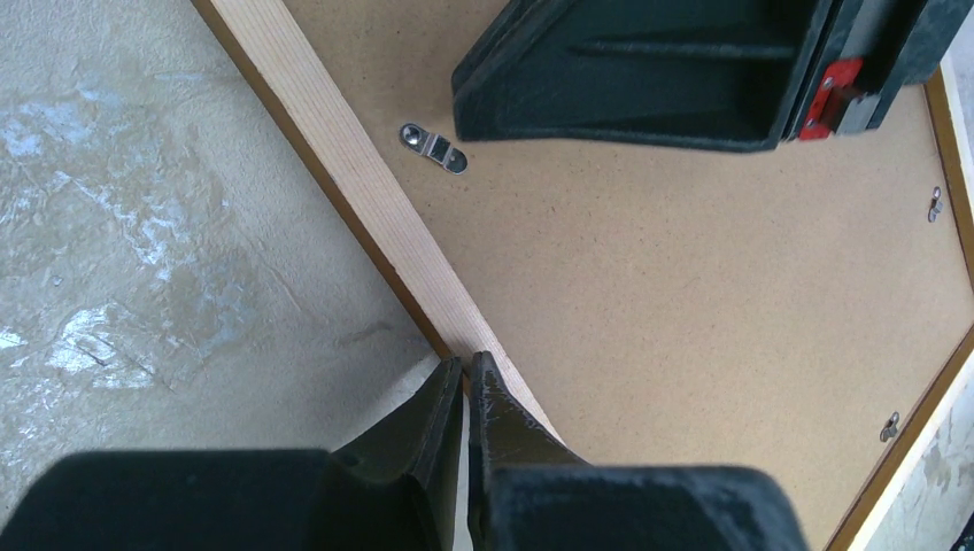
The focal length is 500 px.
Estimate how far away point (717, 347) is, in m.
0.22
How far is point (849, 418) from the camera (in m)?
0.28
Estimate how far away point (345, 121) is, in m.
0.13
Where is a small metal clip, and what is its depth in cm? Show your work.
Position in the image: (424, 142)
Edge pixels: (401, 128), (467, 166)
Apparent span = sqrt((467 - 401)**2 + (166 - 128)**2) = 76 px
Physical span ~ 2.3 cm
Distance from the camera = focal length * physical span / apparent span = 500 * 2.3 / 76 = 15.1 cm
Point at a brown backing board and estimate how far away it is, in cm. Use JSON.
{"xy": [789, 257], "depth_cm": 24.2}
